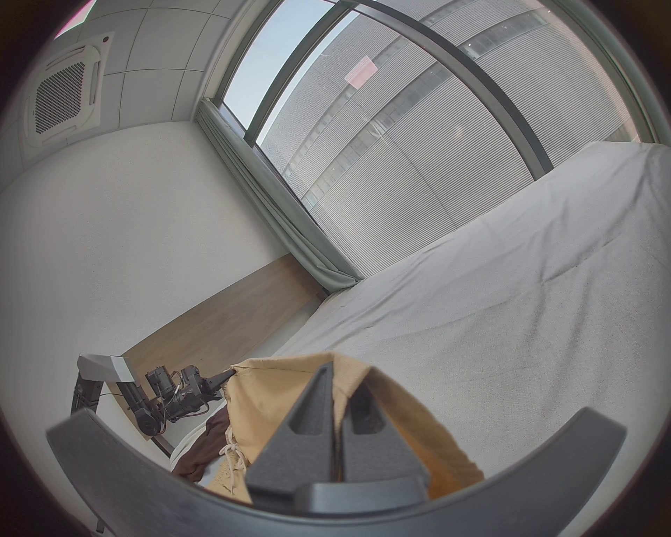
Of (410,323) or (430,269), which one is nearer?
(410,323)

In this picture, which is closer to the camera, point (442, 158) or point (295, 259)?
point (442, 158)

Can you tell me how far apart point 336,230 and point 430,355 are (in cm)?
116.7

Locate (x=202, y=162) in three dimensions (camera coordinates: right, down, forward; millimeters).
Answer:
(-1220, -984, 1287)

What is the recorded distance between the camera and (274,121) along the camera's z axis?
122.9 cm

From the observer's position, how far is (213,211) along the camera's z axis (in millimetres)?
1195

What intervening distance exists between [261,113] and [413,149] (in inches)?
51.86

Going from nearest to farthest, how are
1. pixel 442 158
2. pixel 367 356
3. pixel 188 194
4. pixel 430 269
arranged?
1. pixel 367 356
2. pixel 430 269
3. pixel 442 158
4. pixel 188 194

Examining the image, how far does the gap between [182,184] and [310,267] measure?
4.094 ft

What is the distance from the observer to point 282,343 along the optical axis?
110.0cm

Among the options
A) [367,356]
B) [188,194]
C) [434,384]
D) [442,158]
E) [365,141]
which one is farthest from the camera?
[188,194]

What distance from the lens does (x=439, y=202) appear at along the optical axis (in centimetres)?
91.1

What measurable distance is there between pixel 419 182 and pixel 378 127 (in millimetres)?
424

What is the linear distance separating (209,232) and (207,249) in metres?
0.148

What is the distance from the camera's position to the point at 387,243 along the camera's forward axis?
1173 mm

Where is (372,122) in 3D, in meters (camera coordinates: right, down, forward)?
(0.230, -0.896, 0.912)

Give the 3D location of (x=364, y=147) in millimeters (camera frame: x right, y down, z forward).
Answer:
(188, -767, 1002)

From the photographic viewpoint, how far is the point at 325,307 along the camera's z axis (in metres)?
1.177

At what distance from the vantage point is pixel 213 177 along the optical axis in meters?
1.305

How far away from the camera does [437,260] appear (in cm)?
64.5

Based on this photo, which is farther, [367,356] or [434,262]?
[434,262]

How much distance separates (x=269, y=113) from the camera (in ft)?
4.005

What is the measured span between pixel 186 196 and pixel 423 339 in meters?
1.667
